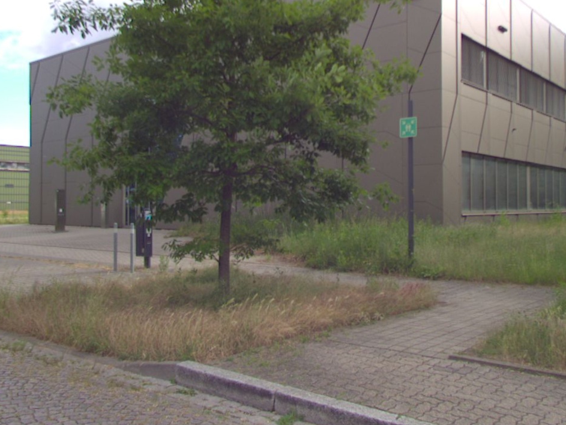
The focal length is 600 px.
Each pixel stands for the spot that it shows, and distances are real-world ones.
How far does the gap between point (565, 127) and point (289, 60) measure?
26764 mm

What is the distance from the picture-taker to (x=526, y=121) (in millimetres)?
25988

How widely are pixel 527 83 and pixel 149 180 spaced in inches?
925

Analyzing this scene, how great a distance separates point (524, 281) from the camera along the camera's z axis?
1092cm

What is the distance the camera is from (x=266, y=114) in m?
7.28

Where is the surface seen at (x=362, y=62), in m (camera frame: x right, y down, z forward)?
(1.14, -2.08, 8.53)

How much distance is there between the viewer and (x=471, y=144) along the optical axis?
21427 mm

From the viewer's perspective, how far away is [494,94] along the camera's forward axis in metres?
23.4

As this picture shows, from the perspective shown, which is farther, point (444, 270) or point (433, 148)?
point (433, 148)

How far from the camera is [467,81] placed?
21432mm

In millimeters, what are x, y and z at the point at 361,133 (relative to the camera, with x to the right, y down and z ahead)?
(984, -956, 7461)

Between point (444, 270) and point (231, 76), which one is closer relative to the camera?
point (231, 76)

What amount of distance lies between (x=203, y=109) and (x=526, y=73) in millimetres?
21256

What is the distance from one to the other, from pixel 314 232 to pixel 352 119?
9.77m

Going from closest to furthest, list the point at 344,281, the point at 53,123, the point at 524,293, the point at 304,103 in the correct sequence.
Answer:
the point at 304,103 < the point at 524,293 < the point at 344,281 < the point at 53,123

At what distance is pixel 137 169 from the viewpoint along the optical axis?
290 inches

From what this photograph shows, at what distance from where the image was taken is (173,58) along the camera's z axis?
24.3 ft

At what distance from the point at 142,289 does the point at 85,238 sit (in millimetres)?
16297

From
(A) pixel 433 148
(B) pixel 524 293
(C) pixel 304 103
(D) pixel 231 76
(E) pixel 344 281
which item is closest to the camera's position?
(C) pixel 304 103

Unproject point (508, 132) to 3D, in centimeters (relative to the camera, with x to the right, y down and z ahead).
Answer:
(914, -316, 2436)

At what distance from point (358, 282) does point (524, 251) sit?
4333mm

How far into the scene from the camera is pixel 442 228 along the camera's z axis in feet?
57.7
